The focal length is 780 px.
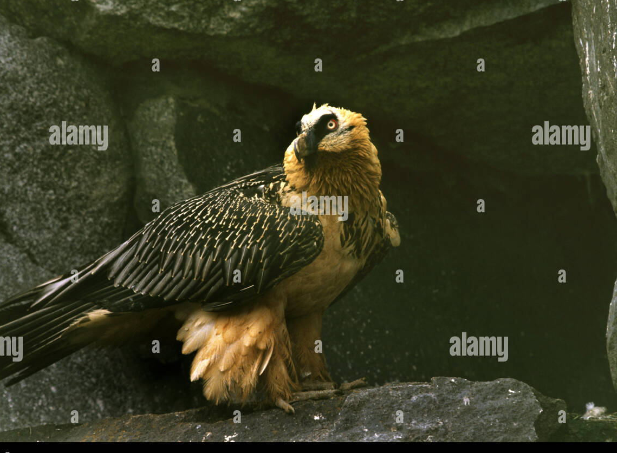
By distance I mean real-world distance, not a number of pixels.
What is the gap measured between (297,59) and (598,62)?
2204mm

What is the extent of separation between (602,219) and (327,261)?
403 centimetres

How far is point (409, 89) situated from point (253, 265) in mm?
2357

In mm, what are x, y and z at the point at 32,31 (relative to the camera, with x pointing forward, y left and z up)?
(5728, 2003, 1418)

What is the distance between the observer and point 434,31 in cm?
536

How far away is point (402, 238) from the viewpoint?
6.70 metres

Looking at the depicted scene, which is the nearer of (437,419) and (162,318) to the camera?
(437,419)

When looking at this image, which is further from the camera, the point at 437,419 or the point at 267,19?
the point at 267,19

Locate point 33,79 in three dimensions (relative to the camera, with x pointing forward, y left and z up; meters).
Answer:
(5.60, 1.95, 1.04)

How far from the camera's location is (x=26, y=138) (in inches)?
218

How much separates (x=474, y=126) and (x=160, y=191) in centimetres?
257

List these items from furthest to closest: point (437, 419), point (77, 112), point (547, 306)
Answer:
point (547, 306)
point (77, 112)
point (437, 419)

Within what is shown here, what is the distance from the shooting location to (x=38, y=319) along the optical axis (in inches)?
185

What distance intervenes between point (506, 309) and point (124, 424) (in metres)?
3.77

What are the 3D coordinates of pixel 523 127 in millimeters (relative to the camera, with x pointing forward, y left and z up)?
(6346, -1744, 799)

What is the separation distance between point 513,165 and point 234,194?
3193 mm

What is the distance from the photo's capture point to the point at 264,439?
13.1 ft

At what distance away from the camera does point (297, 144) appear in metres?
4.32

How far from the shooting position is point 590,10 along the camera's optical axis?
4.49m

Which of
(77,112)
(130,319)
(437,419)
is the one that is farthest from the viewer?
(77,112)

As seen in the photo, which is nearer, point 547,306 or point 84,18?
point 84,18

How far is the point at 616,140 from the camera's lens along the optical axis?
4161 millimetres

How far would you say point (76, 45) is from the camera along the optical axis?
5814mm
